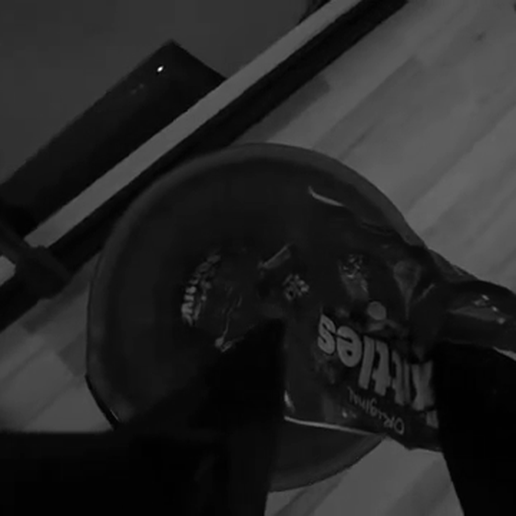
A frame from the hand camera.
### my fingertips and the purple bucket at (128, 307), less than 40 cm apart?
Yes.

